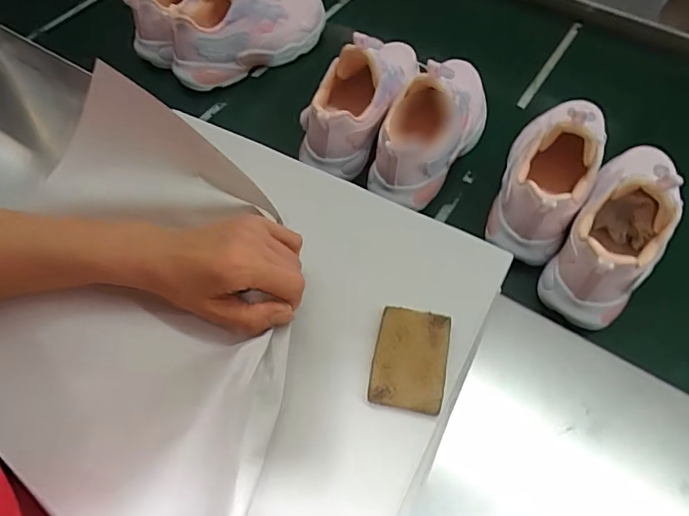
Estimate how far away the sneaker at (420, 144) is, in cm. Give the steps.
Edges: (471, 64), (387, 198)
Actual size across the line of sight ≈ 17.2 cm
Size in pixels = √((471 - 387)² + (198 - 64)²) = 158 px
Focal length ≈ 490 px
Distance = focal length · actual size / size in pixels = 490 · 17.2 / 158 = 53.3 cm
